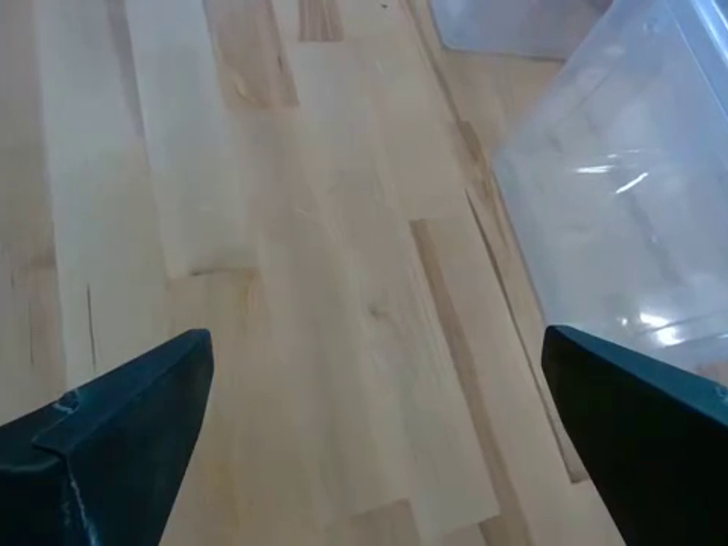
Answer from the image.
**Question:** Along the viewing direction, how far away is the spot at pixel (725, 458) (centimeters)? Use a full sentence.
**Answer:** The spot at pixel (725, 458) appears at a camera distance of 6.5 centimeters.

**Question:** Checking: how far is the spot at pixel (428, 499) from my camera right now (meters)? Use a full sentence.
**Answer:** In camera coordinates, the spot at pixel (428, 499) has a depth of 0.228 meters.

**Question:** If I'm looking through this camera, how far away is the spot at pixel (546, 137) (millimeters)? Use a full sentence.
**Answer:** Measured from the camera, the spot at pixel (546, 137) is 275 millimeters away.

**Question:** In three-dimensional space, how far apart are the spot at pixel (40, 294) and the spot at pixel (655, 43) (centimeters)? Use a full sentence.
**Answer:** The real-world distance between the spot at pixel (40, 294) and the spot at pixel (655, 43) is approximately 26.9 centimeters.

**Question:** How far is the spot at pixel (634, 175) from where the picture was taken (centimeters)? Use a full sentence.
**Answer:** In camera coordinates, the spot at pixel (634, 175) has a depth of 22.4 centimeters.

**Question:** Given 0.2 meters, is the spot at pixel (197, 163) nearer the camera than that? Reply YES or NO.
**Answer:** NO

